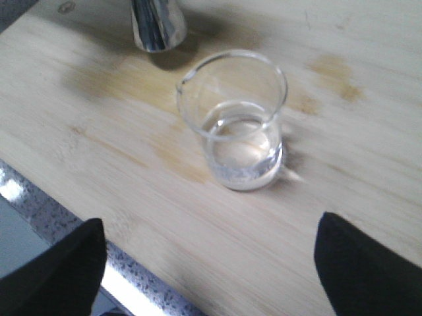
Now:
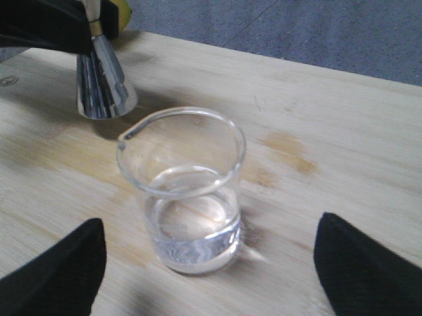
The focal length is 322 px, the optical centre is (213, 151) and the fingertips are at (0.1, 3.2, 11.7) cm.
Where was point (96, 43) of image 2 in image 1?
out of view
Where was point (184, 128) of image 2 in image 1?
[233, 68]
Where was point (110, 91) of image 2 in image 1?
[163, 23]
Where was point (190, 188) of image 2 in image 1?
[239, 120]
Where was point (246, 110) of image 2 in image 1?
[295, 29]
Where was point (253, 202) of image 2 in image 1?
[295, 129]
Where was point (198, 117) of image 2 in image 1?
[244, 59]
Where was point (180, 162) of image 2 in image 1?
[230, 97]
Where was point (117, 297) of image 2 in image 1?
[184, 205]
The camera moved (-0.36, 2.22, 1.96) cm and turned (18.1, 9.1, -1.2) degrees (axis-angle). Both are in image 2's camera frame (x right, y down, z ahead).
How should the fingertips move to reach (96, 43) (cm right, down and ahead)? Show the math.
Match in image 1: out of view, so can't triangulate
Depth by eye ~ 18.9 cm
Right of the camera = (x - centre x) * depth / focal length = (96 - 213) * 18.9 / 322 = -6.9 cm
Down from the camera = (y - centre y) * depth / focal length = (43 - 151) * 18.9 / 322 = -6.3 cm
Offset = (right, down, depth) - fingertips = (-6.9, -6.3, 18.9) - (0.1, 3.2, 11.7) = (-7.0, -9.5, 7.2) cm
If I closed now, would that point be between the fingertips? no
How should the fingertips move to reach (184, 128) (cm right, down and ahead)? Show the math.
Match in image 1: (233, 68)
Lens distortion: small
With the camera's turn undone = (233, 68) rotated by (-18.1, -9.1, 1.2) degrees = (182, 172)
Shift in y = 172 - 128 = 44 px
Pixels from centre = 172 - 151 = 21 px
Depth = (focal length * move down - pixels from centre * move ahead) / shift = (322 * 2.22 - 21 * 1.96) / 44 = (714.84 - 41.16) / 44 = 673.68 / 44 = 15.3 cm
Right of the camera = (x - centre x) * depth / focal length = (184 - 213) * 15.3 / 322 = -1.4 cm
Down from the camera = (y - centre y) * depth / focal length = (128 - 151) * 15.3 / 322 = -1.1 cm
Offset = (right, down, depth) - fingertips = (-1.4, -1.1, 15.3) - (0.1, 3.2, 11.7) = (-1.5, -4.3, 3.6) cm
If I closed now, would that point be between the fingertips? no
